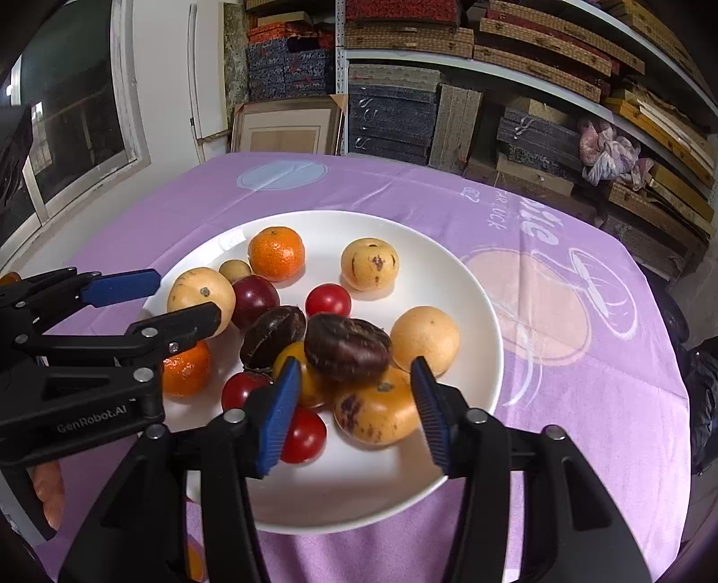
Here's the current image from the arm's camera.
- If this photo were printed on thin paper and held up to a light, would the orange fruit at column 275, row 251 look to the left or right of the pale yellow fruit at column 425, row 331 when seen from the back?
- Right
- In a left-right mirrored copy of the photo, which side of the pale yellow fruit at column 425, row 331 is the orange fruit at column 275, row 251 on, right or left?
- Right
